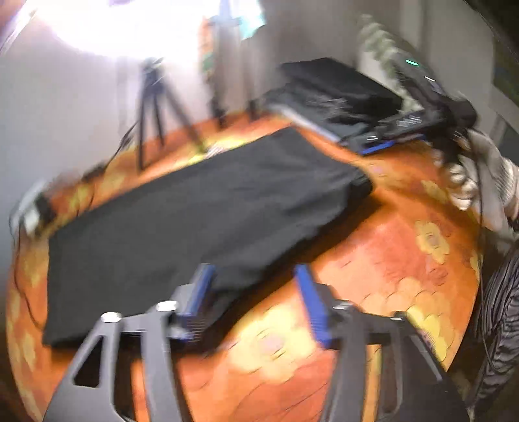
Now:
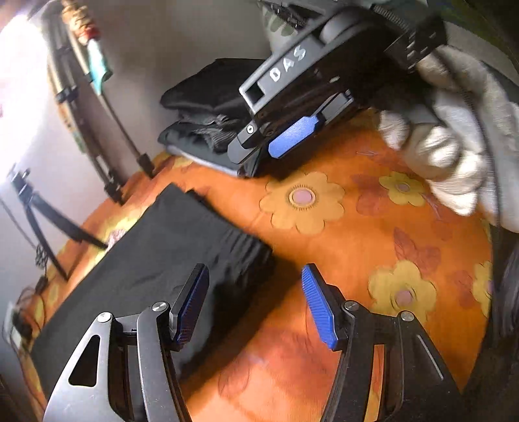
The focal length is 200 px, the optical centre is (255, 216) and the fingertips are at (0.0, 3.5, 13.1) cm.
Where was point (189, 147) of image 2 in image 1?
[302, 110]
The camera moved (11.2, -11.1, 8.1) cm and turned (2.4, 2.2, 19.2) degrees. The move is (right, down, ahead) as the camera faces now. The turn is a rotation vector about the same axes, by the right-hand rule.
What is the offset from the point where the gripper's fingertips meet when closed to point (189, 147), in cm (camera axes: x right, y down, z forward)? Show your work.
Same point in image 1: (302, 110)
Lens distortion: too large to triangulate
Depth ≈ 29.3 cm
Right of the camera ≈ -10.5 cm
Down from the camera ≈ -10.9 cm
Offset = (right, down, depth) − fingertips = (-10.5, -10.9, 29.3) − (0.0, 3.5, 13.1) = (-10.5, -14.4, 16.2) cm
Between the fingers? no
